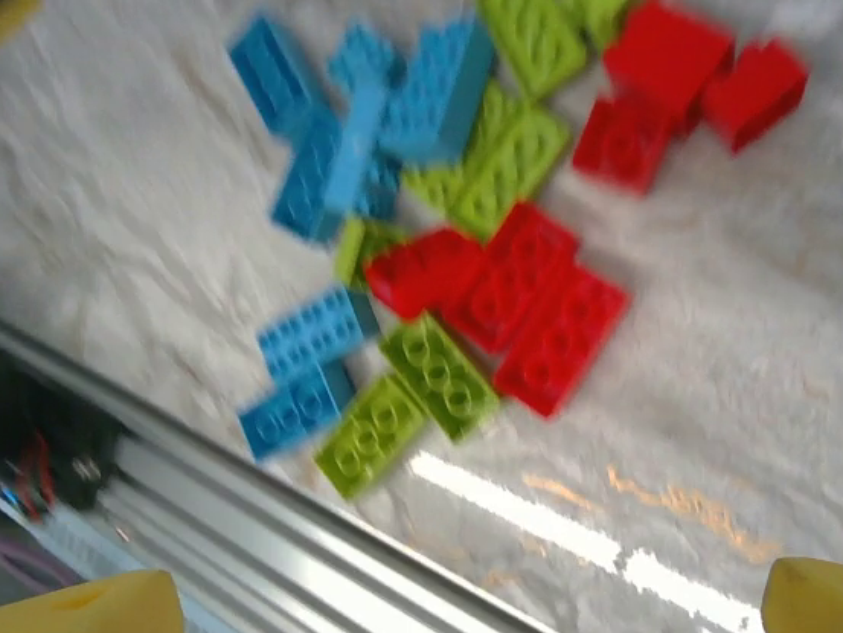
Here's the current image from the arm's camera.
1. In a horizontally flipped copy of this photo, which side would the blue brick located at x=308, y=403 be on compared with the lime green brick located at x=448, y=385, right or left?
Right.
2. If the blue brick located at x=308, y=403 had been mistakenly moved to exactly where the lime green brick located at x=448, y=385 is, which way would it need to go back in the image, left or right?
Left.
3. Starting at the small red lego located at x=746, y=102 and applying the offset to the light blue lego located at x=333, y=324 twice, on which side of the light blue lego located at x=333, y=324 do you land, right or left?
Left.
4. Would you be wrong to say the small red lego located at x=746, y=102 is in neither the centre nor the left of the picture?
No.
